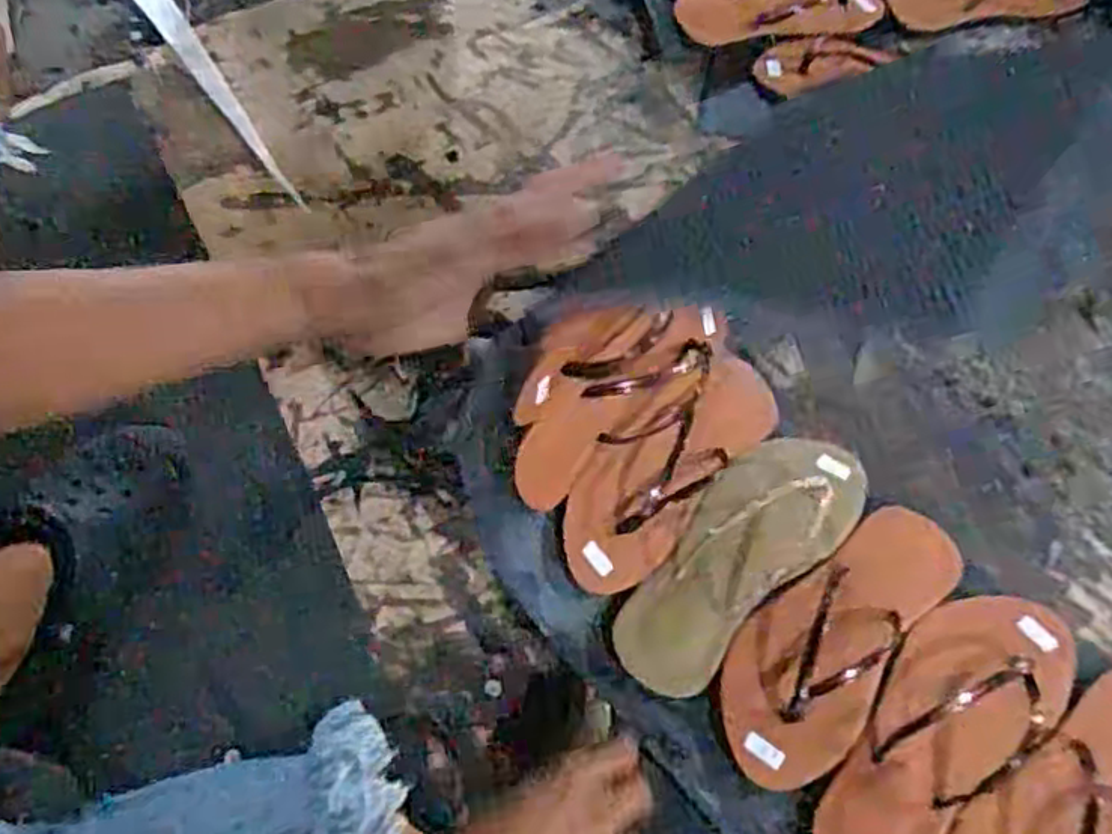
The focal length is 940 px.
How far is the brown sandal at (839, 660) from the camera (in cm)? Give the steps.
Edge pixels: (916, 511), (746, 778)
True size ≈ 21.8 cm
Apparent size = √((916 - 746)² + (778 - 511)²) = 317 px
Depth = focal length · true size / apparent size = 940 · 21.8 / 317 = 64.6 cm
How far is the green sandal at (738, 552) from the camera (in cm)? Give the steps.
Edge pixels: (842, 447), (627, 672)
True size ≈ 22.7 cm
Apparent size = √((842 - 627)² + (672 - 447)²) = 311 px
Depth = focal length · true size / apparent size = 940 · 22.7 / 311 = 68.6 cm
